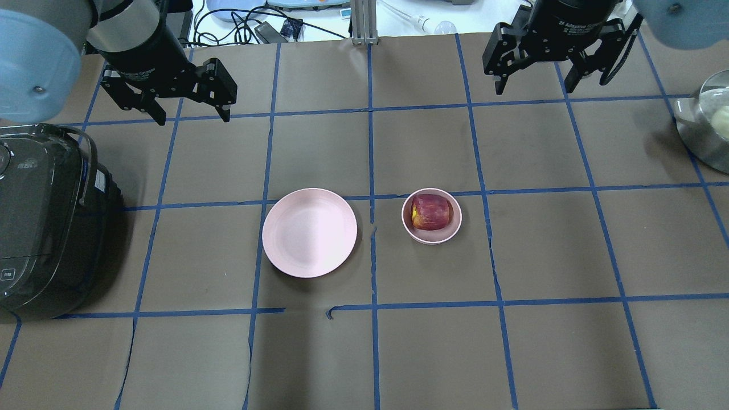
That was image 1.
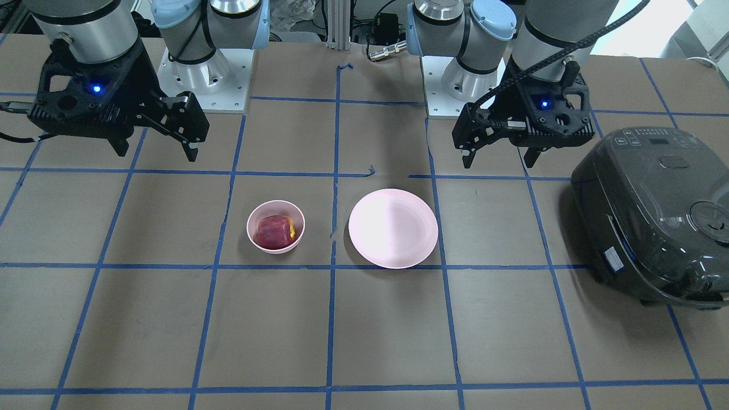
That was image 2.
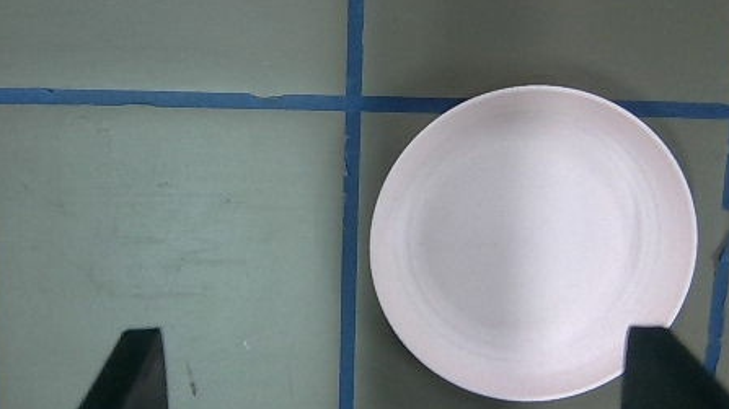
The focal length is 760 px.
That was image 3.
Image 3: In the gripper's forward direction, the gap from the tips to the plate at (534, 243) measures 31.5 cm.
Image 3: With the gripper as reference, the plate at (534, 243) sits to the right.
